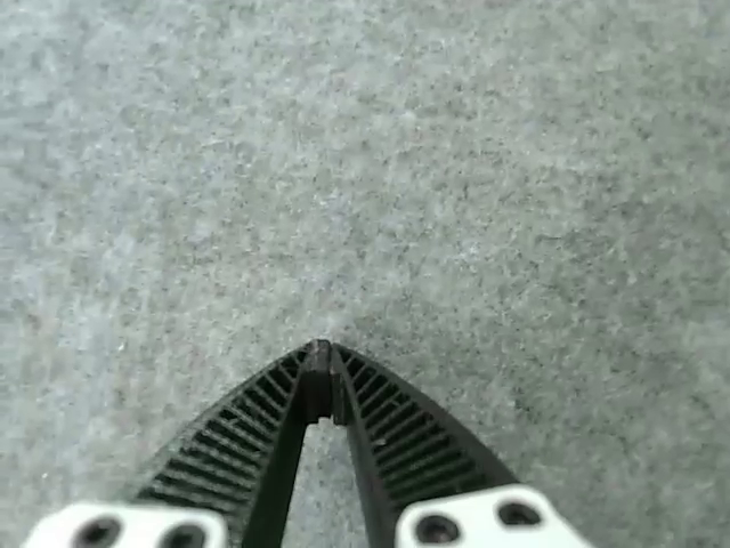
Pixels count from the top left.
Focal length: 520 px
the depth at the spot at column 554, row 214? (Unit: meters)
The spot at column 554, row 214 sits about 0.133 m away.

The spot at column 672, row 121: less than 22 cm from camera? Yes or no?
yes

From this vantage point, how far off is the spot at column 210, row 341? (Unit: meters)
That's 0.138 m.

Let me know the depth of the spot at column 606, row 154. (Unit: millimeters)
It's 134 mm away.

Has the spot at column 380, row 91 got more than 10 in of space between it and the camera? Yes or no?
no

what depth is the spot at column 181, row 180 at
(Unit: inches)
5.6 in, roughly.

